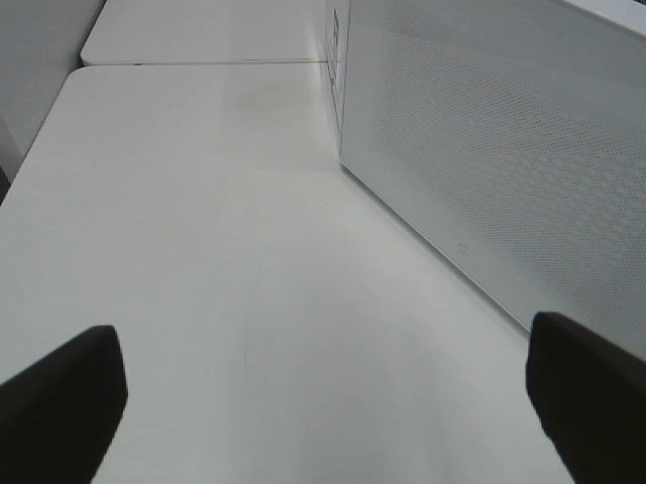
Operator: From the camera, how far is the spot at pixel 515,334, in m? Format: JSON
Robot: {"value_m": 0.422}
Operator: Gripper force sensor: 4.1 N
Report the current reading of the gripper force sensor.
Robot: The gripper force sensor reads 4.1 N.
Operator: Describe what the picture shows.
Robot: Two dark gripper fingers reach in from the lower corners over a plain white surface, with a large grey panel at the upper right.
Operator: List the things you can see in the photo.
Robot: White surface, grey panel, two dark gripper fingers
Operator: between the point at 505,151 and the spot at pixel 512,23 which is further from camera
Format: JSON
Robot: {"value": "point at 505,151"}
